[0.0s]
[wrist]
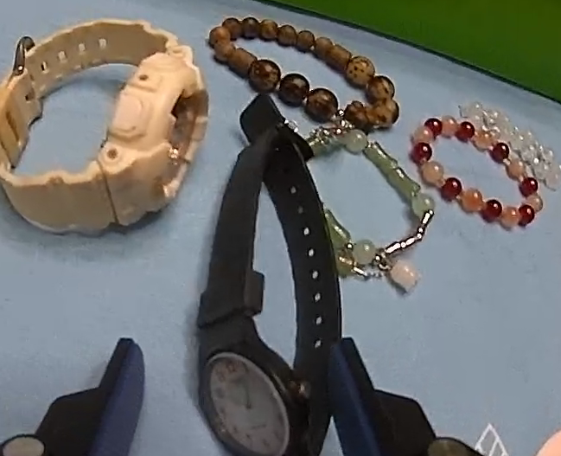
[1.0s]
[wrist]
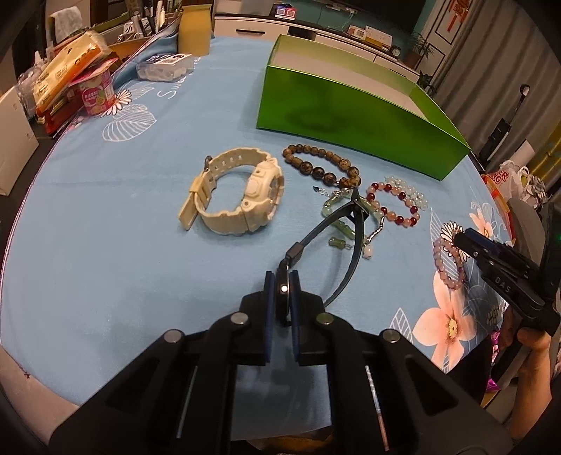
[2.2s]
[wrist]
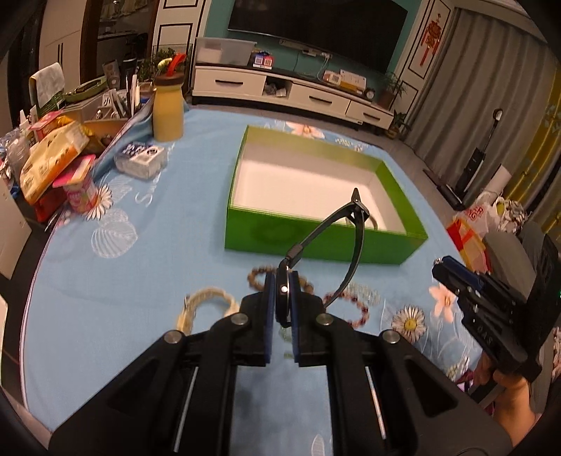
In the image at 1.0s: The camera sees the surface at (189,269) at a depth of 12.9 cm.
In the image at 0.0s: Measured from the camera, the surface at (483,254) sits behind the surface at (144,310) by 5.4 cm.
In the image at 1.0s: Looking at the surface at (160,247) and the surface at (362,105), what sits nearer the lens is the surface at (160,247).
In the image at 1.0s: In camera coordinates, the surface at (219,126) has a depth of 20.5 cm.
